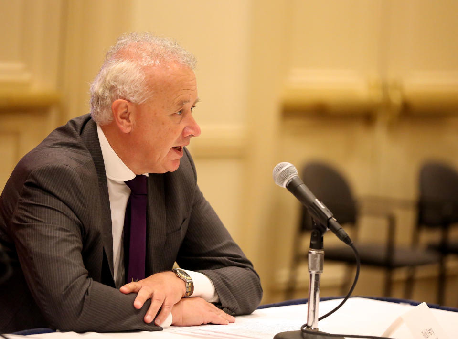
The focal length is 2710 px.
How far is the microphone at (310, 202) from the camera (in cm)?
513.0
